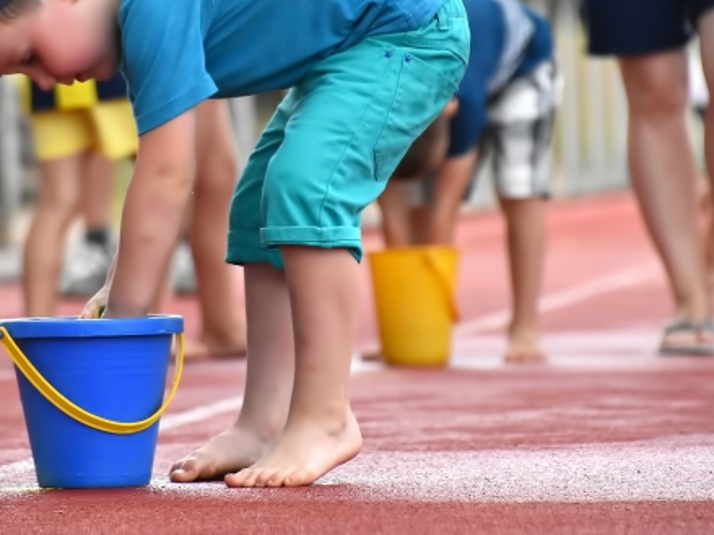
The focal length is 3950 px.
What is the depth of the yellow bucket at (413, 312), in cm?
1146.1
